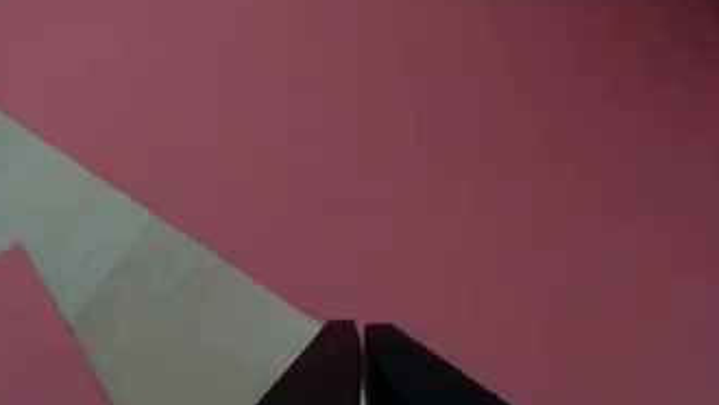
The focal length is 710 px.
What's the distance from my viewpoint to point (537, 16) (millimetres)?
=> ~222 millimeters
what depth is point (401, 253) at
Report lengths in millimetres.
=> ~192 millimeters
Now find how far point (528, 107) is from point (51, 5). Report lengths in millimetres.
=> ~143 millimeters
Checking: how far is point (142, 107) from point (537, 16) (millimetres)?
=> ~121 millimeters
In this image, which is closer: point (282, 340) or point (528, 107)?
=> Point (282, 340)
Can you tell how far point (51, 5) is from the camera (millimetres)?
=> ~202 millimeters
